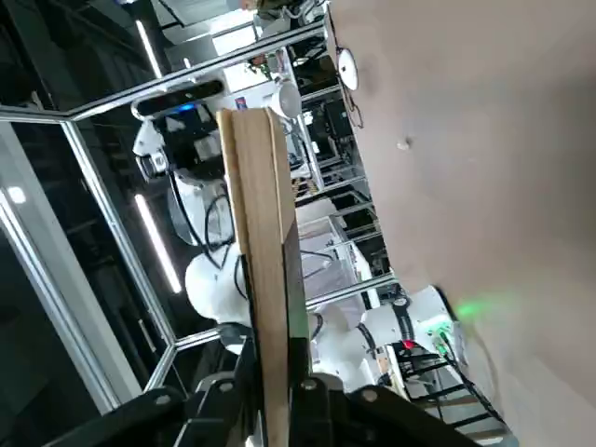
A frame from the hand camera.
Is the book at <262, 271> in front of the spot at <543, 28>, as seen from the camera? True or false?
true

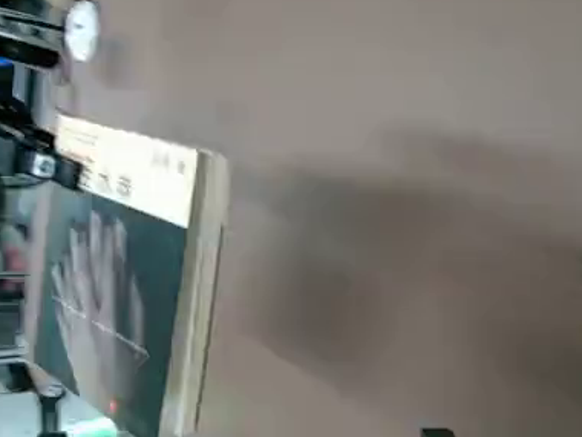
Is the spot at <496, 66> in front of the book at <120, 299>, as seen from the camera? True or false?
false

